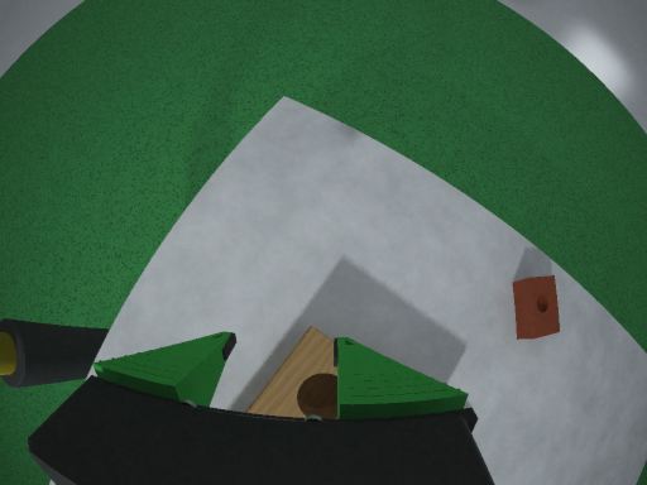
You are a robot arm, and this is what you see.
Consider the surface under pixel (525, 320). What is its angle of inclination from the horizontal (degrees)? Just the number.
90
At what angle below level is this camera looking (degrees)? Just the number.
72
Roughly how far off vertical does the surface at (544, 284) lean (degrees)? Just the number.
90
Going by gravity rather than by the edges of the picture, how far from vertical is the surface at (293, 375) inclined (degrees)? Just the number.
90
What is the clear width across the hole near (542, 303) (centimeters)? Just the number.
2
